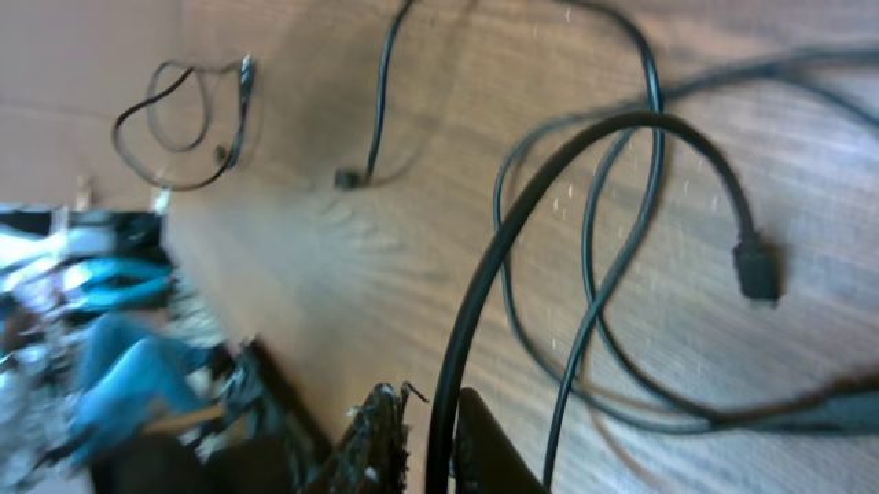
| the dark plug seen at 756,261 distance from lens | 16.7 centimeters. |
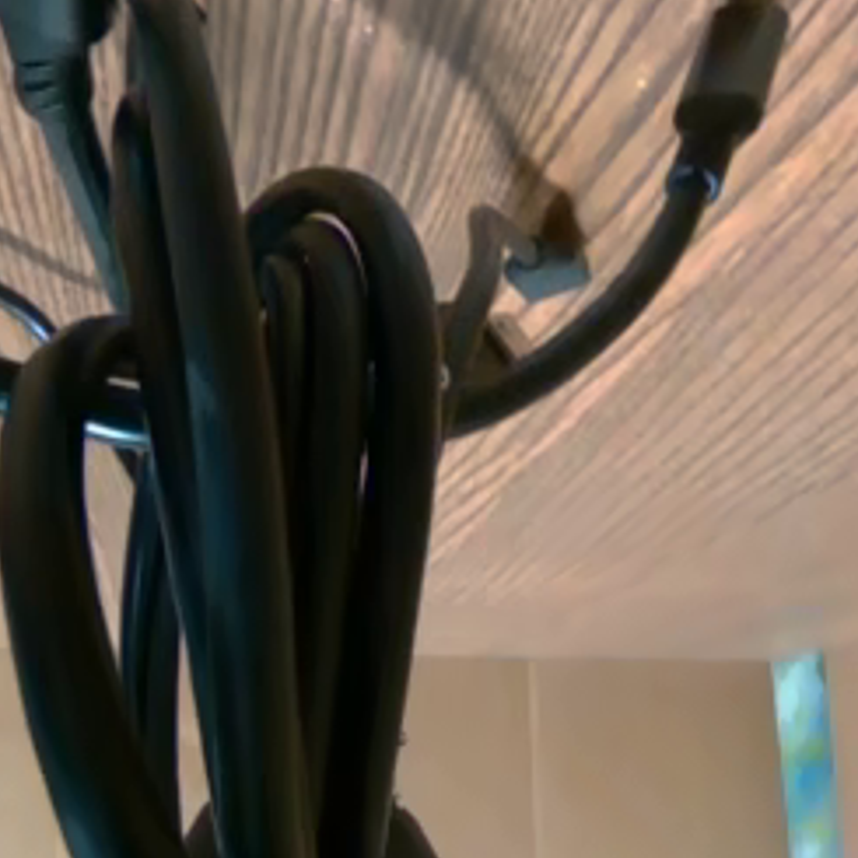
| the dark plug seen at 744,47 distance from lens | 16.9 centimeters. |
